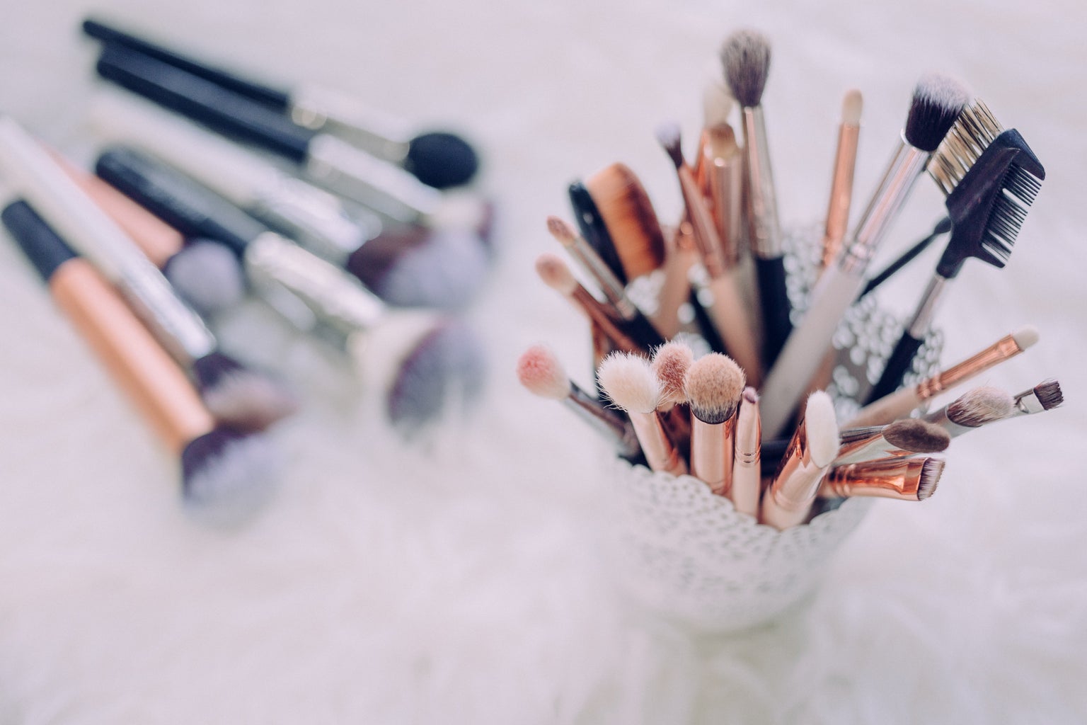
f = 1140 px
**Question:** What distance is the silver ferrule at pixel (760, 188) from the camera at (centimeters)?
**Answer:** around 32.8cm

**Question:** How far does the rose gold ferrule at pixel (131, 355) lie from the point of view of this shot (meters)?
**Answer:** around 0.430m

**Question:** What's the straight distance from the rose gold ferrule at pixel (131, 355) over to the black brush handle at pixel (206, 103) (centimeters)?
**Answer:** around 14.2cm

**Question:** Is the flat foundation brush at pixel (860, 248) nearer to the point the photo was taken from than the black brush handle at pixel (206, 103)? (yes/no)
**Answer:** yes

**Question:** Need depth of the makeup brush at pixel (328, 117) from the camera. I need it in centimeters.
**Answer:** around 51.3cm

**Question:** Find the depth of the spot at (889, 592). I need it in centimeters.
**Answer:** around 39.7cm

